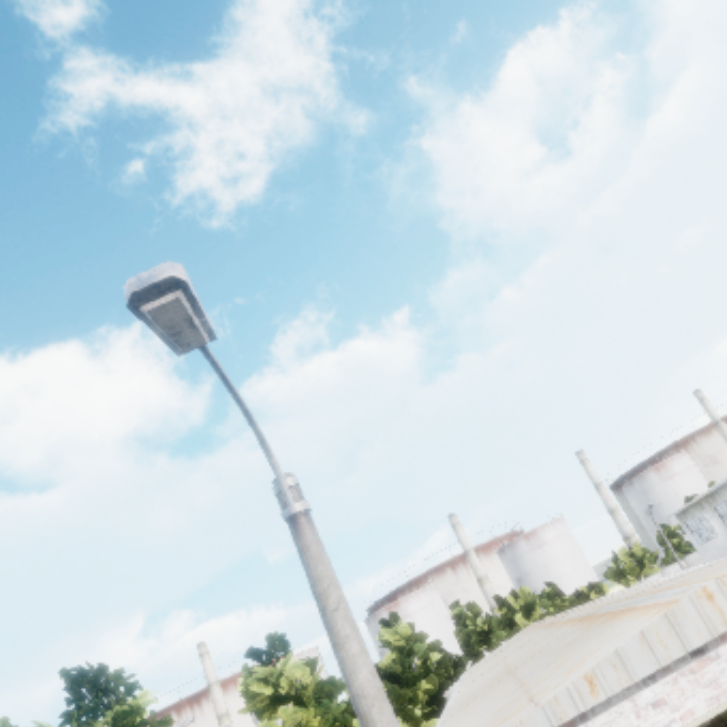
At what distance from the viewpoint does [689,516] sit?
5579cm

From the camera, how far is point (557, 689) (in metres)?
12.2

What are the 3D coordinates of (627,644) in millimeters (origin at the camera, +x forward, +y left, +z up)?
(11822, -4676, -4883)

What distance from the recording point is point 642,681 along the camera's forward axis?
38.7ft

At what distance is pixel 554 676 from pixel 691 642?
3.38 meters

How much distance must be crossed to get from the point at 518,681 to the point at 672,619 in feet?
25.6

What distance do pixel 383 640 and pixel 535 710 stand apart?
52.0m

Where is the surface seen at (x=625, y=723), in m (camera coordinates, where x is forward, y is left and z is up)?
(11.64, -4.54, -6.12)

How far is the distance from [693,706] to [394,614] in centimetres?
5189

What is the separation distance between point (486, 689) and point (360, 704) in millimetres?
19100

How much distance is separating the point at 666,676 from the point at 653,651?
0.52m

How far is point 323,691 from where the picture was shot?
24901mm

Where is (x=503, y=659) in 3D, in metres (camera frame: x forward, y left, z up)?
(33.20, -6.96, -14.15)

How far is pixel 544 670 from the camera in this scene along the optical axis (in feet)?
54.4

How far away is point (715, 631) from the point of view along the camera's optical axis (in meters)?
11.6

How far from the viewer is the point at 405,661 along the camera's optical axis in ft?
169

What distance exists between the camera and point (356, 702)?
6.32 m

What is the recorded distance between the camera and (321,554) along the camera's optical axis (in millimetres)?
6866
